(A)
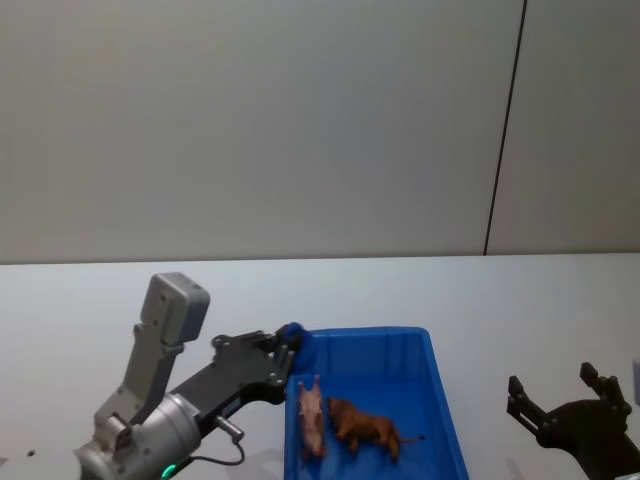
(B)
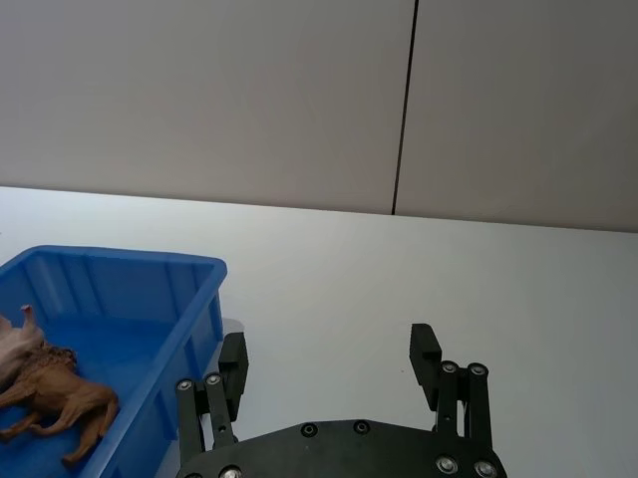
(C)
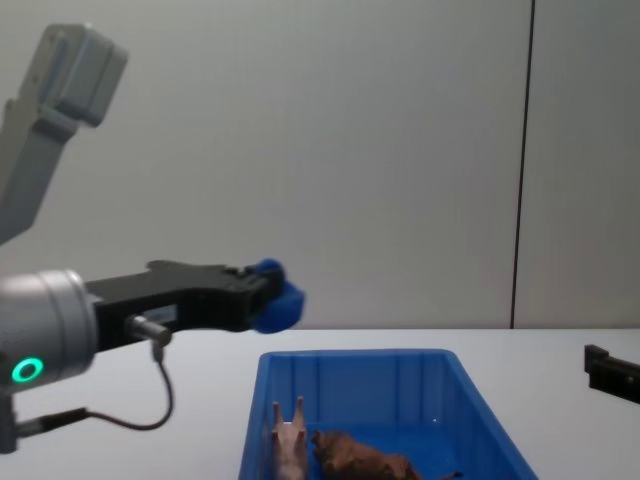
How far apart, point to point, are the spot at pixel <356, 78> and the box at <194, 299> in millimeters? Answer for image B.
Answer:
Around 343mm
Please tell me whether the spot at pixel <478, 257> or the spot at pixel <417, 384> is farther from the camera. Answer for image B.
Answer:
The spot at pixel <478, 257>
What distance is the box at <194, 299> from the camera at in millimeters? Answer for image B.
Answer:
Around 279mm
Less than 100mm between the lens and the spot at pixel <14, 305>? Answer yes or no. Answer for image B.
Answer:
No
